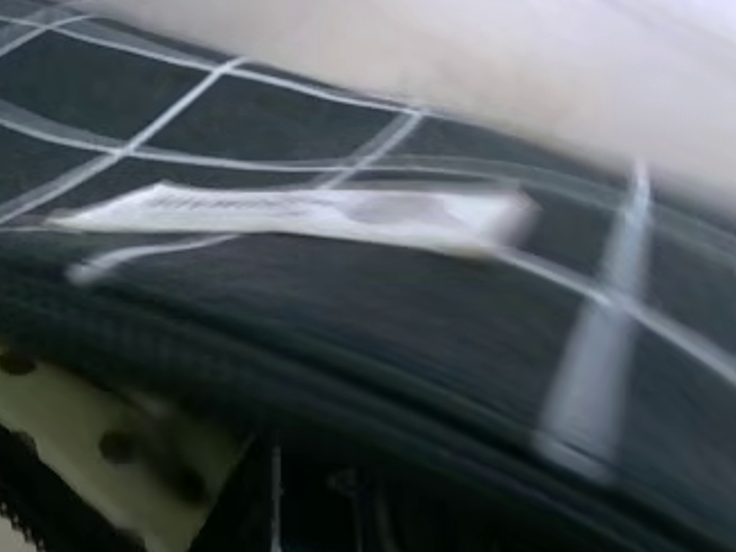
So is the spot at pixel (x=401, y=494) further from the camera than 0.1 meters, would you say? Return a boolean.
False
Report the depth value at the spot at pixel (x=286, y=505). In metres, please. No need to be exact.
Around 0.06 meters.
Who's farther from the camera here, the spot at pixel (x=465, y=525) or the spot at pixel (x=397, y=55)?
The spot at pixel (x=397, y=55) lies farther out.
